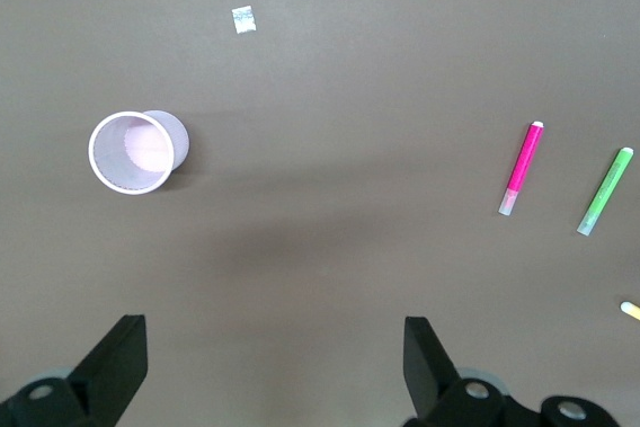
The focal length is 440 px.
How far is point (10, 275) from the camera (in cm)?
58.1
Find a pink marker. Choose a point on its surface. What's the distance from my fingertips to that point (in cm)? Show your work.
Where the fingertips would meet: pixel (276, 326), depth ≈ 16.4 cm
Pink marker: pixel (534, 133), depth ≈ 57.5 cm
Ahead = object depth − fingertip depth = 57.5 − 16.4 = 41.1 cm
Right of the fingertips ≈ 31.5 cm
Down from the fingertips ≈ -9.9 cm
Total distance = √(ahead² + right² + down²) = √(41.1² + 31.5² + (-9.9)²) = 52.7 cm
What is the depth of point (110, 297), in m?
0.595
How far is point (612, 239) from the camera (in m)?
0.619
